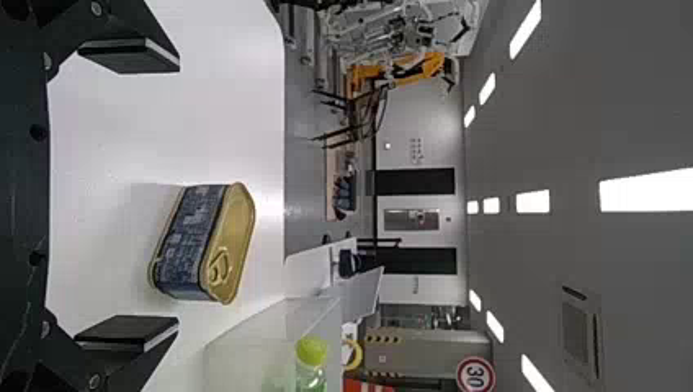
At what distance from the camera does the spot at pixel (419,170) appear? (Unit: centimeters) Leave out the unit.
1055.7

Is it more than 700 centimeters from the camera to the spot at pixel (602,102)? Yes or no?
no

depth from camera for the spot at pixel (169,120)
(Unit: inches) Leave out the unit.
11.9

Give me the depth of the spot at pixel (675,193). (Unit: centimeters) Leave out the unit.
225.0

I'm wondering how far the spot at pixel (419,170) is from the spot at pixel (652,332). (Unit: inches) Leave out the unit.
323.6

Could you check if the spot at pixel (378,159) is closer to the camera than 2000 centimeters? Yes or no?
yes

